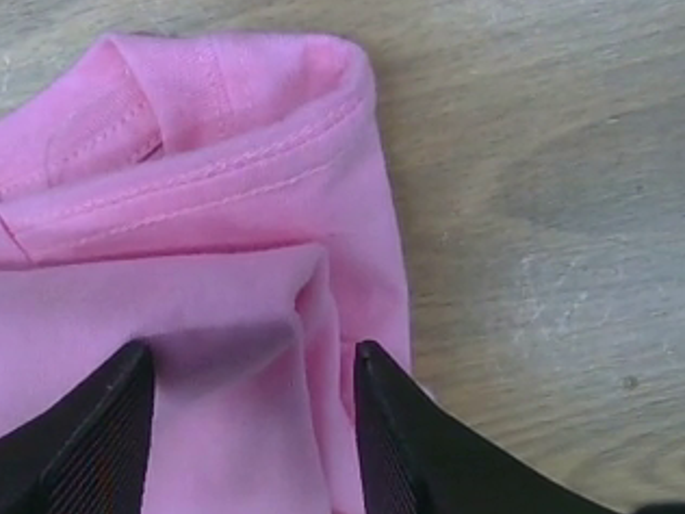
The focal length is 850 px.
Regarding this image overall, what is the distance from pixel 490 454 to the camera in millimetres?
98

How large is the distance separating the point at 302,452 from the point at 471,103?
0.082 meters

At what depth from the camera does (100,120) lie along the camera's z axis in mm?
178

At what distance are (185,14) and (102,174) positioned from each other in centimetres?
3.9

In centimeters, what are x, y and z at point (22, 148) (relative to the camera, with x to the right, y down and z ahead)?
(-7.1, -2.4, 18.4)

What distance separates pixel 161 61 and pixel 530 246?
0.088 meters

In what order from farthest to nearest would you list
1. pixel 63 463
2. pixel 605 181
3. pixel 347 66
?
pixel 605 181, pixel 347 66, pixel 63 463

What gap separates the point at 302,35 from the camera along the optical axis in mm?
171

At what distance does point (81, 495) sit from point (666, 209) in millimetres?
140

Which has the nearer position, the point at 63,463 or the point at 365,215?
the point at 63,463

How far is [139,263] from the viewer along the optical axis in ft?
0.570

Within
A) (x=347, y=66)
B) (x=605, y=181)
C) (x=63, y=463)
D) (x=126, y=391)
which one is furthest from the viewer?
(x=605, y=181)

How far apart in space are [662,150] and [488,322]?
0.051 metres

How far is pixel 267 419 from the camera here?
0.586ft

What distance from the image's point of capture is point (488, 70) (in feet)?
0.592

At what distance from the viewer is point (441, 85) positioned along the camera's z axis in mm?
182

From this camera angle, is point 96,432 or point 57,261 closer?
point 96,432

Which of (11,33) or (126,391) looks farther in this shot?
(11,33)

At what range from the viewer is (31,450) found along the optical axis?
96mm

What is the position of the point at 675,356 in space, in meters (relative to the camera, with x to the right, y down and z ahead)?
(0.073, 0.022, 0.192)

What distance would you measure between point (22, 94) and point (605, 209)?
0.130m

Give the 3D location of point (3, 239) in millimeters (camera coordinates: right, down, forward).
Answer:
(-74, -4, 181)

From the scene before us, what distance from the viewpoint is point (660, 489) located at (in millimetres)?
199
